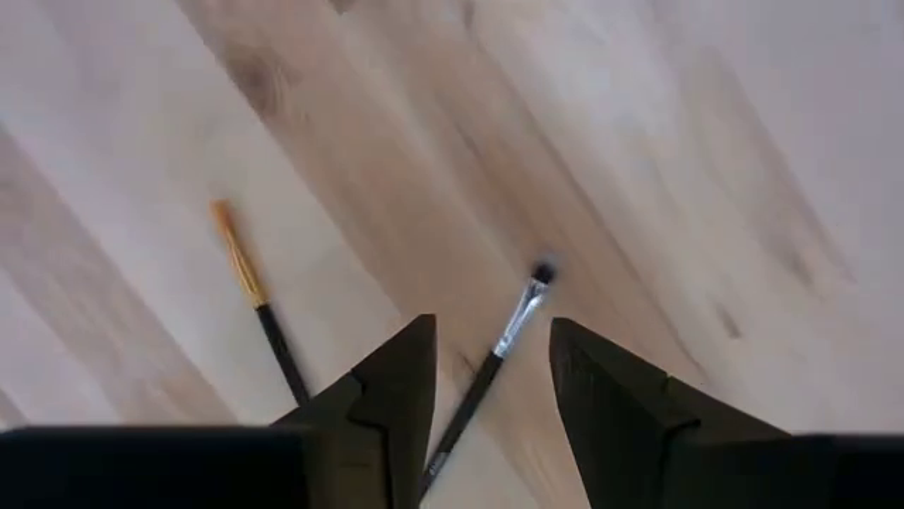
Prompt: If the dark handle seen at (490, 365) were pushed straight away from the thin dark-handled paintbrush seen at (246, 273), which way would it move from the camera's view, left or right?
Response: Right.

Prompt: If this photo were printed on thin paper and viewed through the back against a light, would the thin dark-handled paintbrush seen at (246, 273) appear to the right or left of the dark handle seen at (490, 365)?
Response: Right.

